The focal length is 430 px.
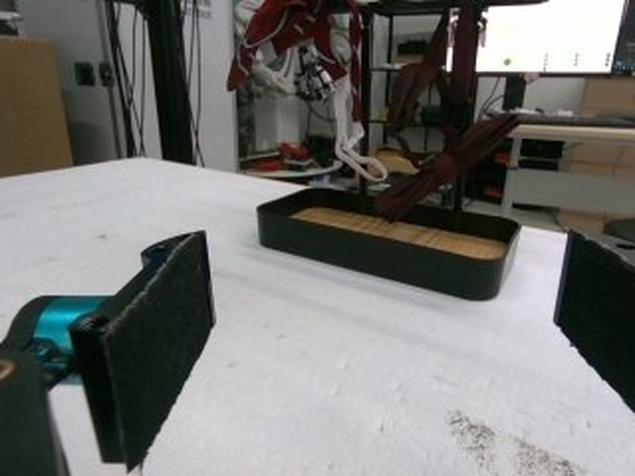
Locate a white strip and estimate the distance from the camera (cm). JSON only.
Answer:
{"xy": [342, 121], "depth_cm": 35.2}

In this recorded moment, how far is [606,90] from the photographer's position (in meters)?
2.053

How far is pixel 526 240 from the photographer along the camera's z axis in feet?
1.210

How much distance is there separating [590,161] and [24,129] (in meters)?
2.408

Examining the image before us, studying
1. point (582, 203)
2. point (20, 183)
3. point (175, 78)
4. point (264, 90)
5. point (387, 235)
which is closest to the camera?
point (387, 235)

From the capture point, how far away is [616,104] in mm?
2056

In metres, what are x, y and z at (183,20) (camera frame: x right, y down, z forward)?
(-0.455, -0.741, 1.487)

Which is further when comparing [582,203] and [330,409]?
[582,203]

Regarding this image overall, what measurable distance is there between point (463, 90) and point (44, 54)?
6.412 ft

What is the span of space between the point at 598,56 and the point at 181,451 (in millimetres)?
1797

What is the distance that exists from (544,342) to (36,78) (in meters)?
2.062

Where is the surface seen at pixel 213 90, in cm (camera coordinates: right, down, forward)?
(-61.1, -87.2, 257.1)

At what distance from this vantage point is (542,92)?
238.8cm

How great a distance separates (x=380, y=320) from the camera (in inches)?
9.73

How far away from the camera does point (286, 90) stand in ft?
9.637

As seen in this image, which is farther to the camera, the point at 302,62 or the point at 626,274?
the point at 302,62

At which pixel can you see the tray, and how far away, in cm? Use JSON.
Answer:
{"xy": [385, 250], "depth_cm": 29.4}

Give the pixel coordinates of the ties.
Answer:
[443,169]

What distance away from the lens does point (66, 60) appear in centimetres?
215.0

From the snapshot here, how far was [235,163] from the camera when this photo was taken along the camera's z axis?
111.78 inches
